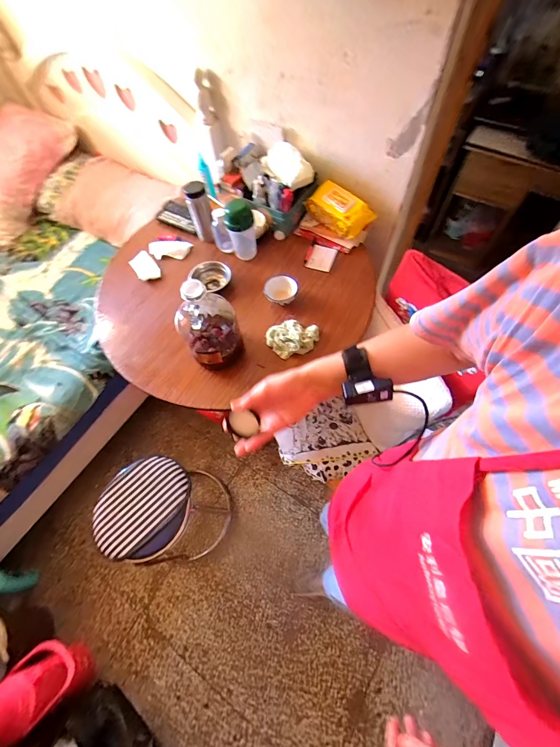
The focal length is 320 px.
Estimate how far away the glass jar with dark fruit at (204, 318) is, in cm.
78.9
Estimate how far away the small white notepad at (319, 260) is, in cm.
107.4
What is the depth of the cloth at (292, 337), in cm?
91.2
